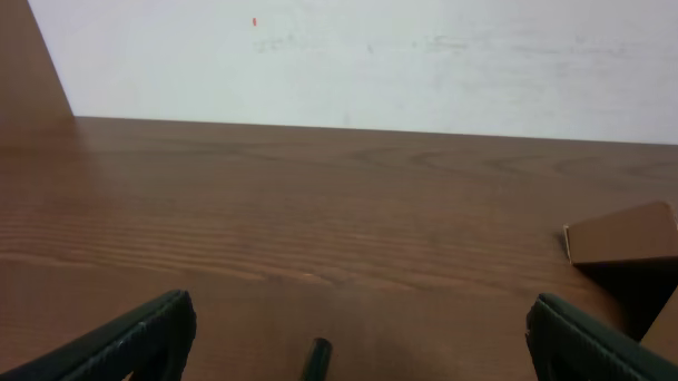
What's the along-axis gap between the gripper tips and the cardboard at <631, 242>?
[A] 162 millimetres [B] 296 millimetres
A
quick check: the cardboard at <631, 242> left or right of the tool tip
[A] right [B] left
A
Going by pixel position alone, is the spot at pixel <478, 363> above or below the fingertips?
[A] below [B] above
A
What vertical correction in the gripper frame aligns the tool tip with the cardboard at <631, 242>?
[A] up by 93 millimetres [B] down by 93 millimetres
B
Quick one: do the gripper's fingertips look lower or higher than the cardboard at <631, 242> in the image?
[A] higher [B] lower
B
